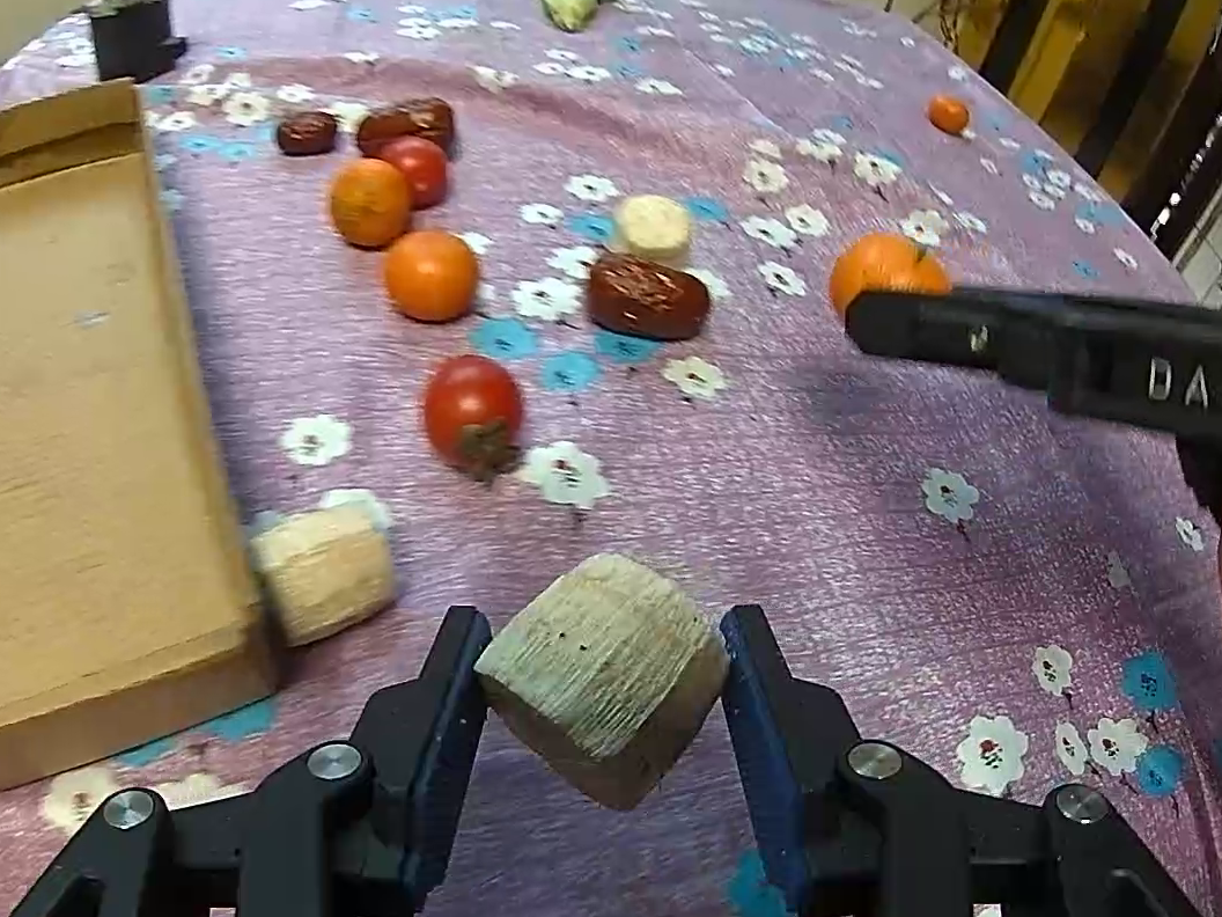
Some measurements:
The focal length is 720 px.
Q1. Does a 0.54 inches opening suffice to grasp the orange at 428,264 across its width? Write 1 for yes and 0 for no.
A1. 0

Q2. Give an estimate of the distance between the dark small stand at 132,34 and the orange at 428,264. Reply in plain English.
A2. Taking depth into account, the dark small stand at 132,34 and the orange at 428,264 are 12.1 inches apart.

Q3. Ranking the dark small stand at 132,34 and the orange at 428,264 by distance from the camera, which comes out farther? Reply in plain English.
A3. Of the dark small stand at 132,34 and the orange at 428,264, the one with the larger depth is the dark small stand.

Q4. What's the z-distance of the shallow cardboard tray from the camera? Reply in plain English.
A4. The range from the camera to the shallow cardboard tray is 5.7 inches.

